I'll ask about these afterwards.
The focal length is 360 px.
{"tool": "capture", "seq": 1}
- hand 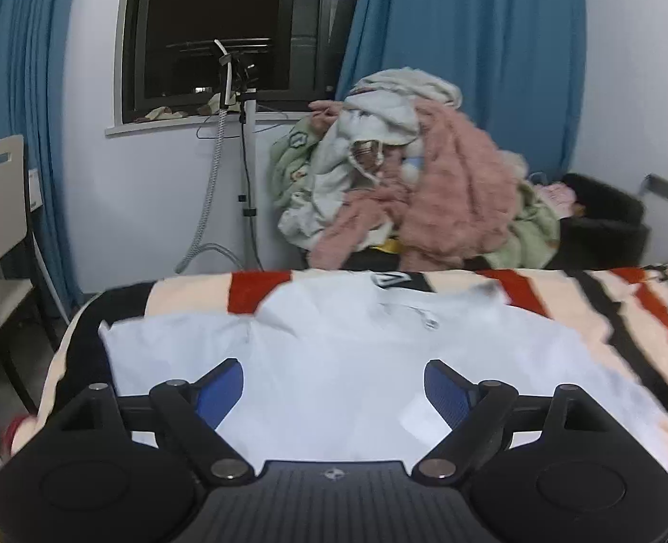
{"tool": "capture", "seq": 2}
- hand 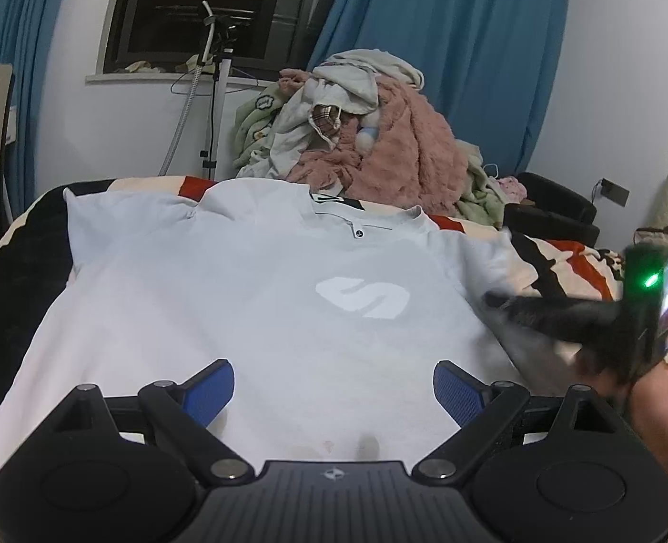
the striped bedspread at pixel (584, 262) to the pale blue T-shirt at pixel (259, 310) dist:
78.2 centimetres
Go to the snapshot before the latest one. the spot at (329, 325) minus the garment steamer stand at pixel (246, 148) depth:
-72.1 centimetres
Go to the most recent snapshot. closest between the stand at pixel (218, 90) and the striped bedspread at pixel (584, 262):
The striped bedspread
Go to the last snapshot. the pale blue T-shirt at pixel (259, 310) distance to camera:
31.6 centimetres
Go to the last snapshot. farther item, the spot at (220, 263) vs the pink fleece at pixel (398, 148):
The pink fleece at pixel (398, 148)
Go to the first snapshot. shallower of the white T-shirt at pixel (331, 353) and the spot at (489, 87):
The white T-shirt at pixel (331, 353)
